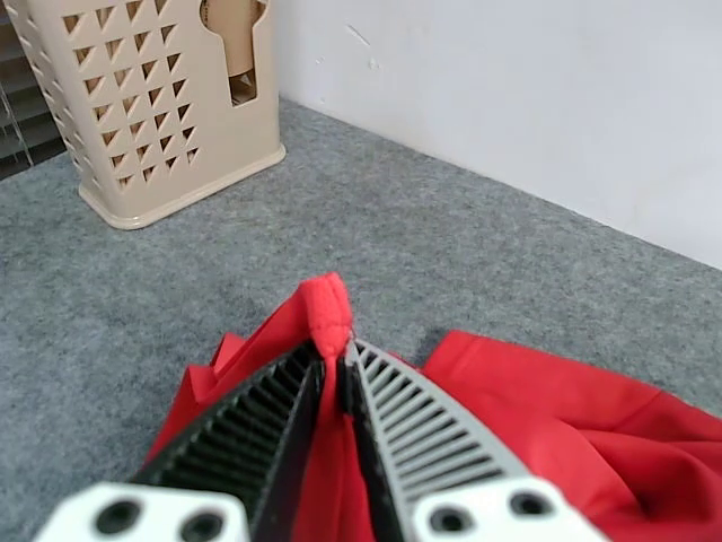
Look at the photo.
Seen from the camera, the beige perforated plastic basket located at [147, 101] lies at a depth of 31.5 cm.
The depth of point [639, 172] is 37.2 cm.
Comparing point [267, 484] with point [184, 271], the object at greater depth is point [184, 271].
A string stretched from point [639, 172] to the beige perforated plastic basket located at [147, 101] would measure 33.9 cm.
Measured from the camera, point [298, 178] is 40.2 cm away.
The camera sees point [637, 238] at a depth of 39.5 cm.
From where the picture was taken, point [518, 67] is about 38.2 cm away.
